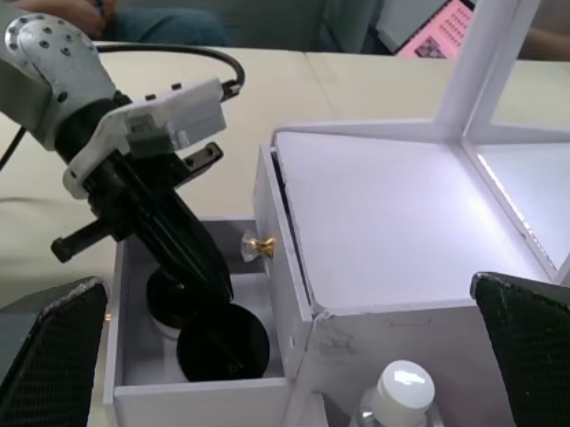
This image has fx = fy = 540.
- If the bottle at pixel (389, 423) and the round compact swapped places, which one would move leftward in the picture, the round compact or the bottle at pixel (389, 423)?
- the bottle
- If the round compact stays put and the white cap at pixel (404, 391) is nudged sideways toward it, is the white cap at pixel (404, 391) nudged right or left?
- left
- Sliding a ruler held flat across the picture from its top edge downward, which of the bottle at pixel (389, 423) or the round compact does the ruler reach first?
- the round compact
